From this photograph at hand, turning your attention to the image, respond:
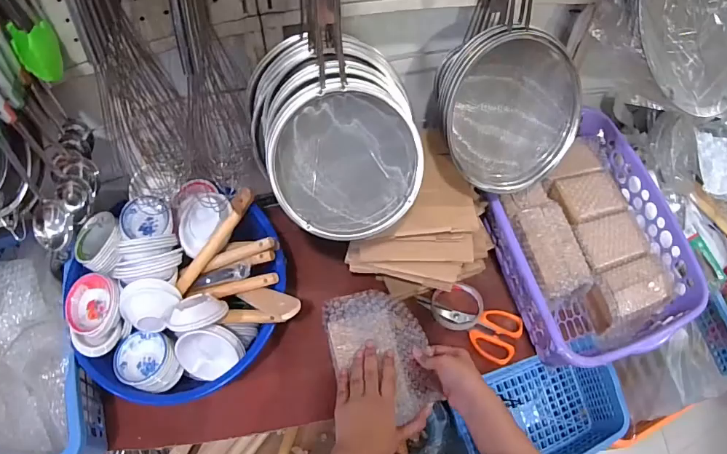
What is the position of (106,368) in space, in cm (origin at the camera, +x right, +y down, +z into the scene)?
(-35.2, 19.9, 52.2)

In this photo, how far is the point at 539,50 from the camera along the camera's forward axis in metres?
0.53

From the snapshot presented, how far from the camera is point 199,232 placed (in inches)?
22.61

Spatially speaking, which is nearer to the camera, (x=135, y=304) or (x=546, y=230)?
(x=135, y=304)

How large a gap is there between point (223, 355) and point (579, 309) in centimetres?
57.1

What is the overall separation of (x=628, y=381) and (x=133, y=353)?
122.0cm

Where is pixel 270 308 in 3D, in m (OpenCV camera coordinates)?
(-0.112, 0.099, 0.526)

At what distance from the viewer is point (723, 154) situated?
74.2cm

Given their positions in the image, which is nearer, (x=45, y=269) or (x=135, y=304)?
(x=135, y=304)

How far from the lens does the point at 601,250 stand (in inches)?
26.15

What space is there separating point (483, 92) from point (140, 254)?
1.656 ft

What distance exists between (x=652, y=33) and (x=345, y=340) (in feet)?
1.96

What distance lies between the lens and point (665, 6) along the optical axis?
479mm

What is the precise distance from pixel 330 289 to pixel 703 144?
0.83 metres

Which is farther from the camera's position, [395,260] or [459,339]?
[459,339]

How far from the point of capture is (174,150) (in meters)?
0.60

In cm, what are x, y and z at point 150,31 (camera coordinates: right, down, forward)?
(-25.4, -22.8, 45.0)

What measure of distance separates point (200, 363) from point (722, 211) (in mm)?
1025

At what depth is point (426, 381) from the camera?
1.914 feet

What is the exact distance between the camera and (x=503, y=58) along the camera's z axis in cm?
53.8

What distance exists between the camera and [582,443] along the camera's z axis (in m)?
0.94
